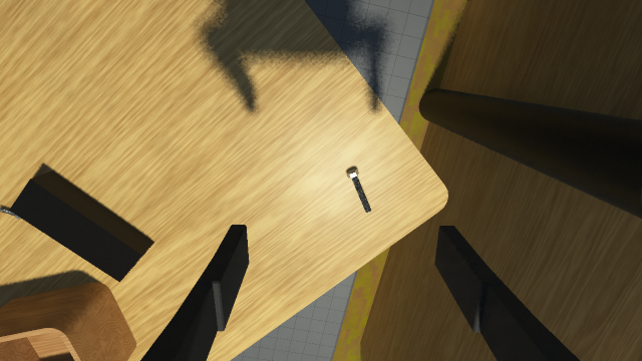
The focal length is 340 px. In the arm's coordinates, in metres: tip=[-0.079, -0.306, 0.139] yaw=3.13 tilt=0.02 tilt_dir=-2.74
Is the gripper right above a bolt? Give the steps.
Bolt: pixel (359, 189)
Where the gripper would land: (329, 159)
Offset right in the image ~ 0.027 m
Offset up in the image ~ -0.025 m
Image right, in the arm's axes = (cos(yaw), sin(yaw)) = (cos(3.13), sin(3.13)) = (-1.000, 0.012)
Image up, in the arm's axes = (-sin(yaw), cos(yaw)) = (-0.012, -1.000)
Move = offset right * image right + offset up * image up = 0.027 * (-1.000, 0.012) + (-0.025) * (-0.012, -1.000) = (-0.027, 0.025) m
Goal = tip + move = (-0.079, -0.306) + (-0.027, 0.025) = (-0.106, -0.281) m
Length of the move = sqrt((-0.027)**2 + 0.025**2) = 0.037 m
Lined up (within 0.02 m)? 0.037 >= 0.02, so no
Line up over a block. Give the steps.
Block: pixel (81, 225)
Where the gripper would land: (329, 159)
Offset right in the image ~ -0.211 m
Offset up in the image ~ -0.052 m
Image right, in the arm's axes = (cos(yaw), sin(yaw)) = (cos(3.13), sin(3.13)) = (-1.000, 0.012)
Image up, in the arm's axes = (-sin(yaw), cos(yaw)) = (-0.012, -1.000)
Move = offset right * image right + offset up * image up = -0.211 * (-1.000, 0.012) + (-0.052) * (-0.012, -1.000) = (0.212, 0.049) m
Goal = tip + move = (-0.079, -0.306) + (0.212, 0.049) = (0.133, -0.257) m
Length of the move = sqrt(0.212**2 + 0.049**2) = 0.218 m
Lined up before moving (within 0.02 m)? 0.218 >= 0.02, so no
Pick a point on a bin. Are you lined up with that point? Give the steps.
Bin: pixel (70, 318)
Where the gripper would land: (329, 159)
Offset right in the image ~ -0.221 m
Offset up in the image ~ -0.129 m
Image right, in the arm's axes = (cos(yaw), sin(yaw)) = (cos(3.13), sin(3.13)) = (-1.000, 0.012)
Image up, in the arm's axes = (-sin(yaw), cos(yaw)) = (-0.012, -1.000)
Move = offset right * image right + offset up * image up = -0.221 * (-1.000, 0.012) + (-0.129) * (-0.012, -1.000) = (0.223, 0.126) m
Goal = tip + move = (-0.079, -0.306) + (0.223, 0.126) = (0.144, -0.180) m
Length of the move = sqrt(0.223**2 + 0.126**2) = 0.256 m
Lined up (within 0.02 m)? 0.256 >= 0.02, so no
